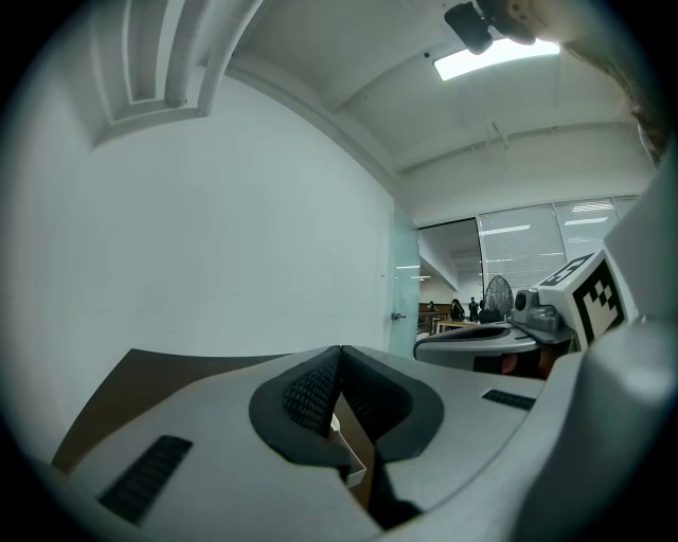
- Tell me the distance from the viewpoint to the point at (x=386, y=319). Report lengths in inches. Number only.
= 73.4
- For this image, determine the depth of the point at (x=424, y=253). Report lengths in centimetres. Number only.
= 330.5
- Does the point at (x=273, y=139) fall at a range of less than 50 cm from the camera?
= no
